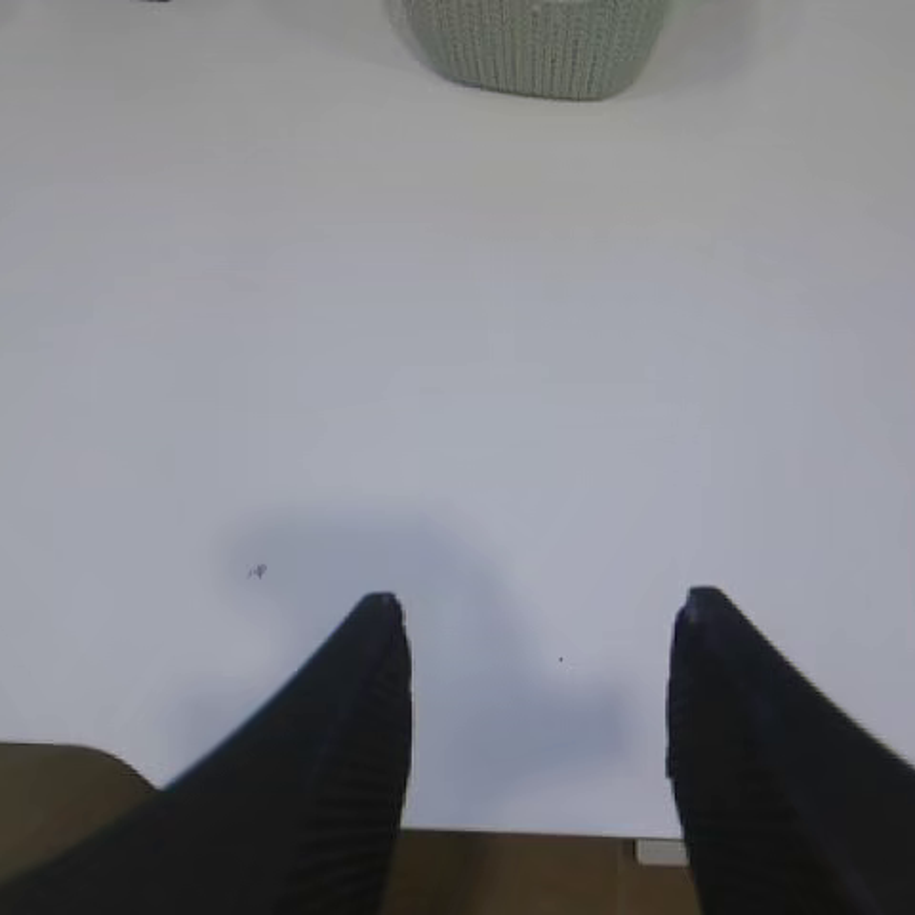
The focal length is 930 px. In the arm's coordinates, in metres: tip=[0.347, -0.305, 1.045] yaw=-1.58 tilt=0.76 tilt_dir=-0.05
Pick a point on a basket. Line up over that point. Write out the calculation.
Basket: pixel (532, 42)
Spot straight below the gripper: (502, 702)
Offset right in the picture ≈ 0.014 m
Offset up in the picture ≈ 0.315 m
Picture right, in the arm's axes = (cos(yaw), sin(yaw)) = (cos(-1.58), sin(-1.58)) = (-0.009, -1.000)
Picture up, in the arm's axes = (-sin(yaw), cos(yaw)) = (1.000, -0.009)
Move = offset right × picture right + offset up × picture up = 0.014 × (-0.009, -1.000) + 0.315 × (1.000, -0.009) = (0.315, -0.017) m
Target = tip + move = (0.347, -0.305) + (0.315, -0.017) = (0.662, -0.322) m
Distance to move = √(0.315² + (-0.017)²) = 0.315 m
Lined up to begin with (within 0.02 m)? 0.315 ≥ 0.02, so no
